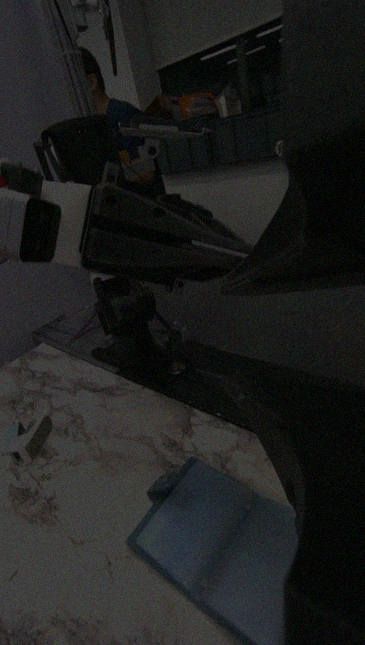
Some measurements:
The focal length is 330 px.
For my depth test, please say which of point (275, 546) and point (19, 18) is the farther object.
Point (19, 18) is more distant.
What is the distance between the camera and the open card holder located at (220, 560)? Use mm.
Close to 265 mm.
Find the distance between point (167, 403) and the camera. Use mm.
About 460 mm from the camera.
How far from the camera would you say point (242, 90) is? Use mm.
Approximately 2401 mm.
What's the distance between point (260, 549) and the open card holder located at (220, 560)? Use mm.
Around 34 mm.
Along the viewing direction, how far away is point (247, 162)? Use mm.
2362 mm, roughly.
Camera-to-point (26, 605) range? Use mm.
That's 273 mm.
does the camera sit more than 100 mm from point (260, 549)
Yes
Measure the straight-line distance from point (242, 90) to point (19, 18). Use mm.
Around 2236 mm.
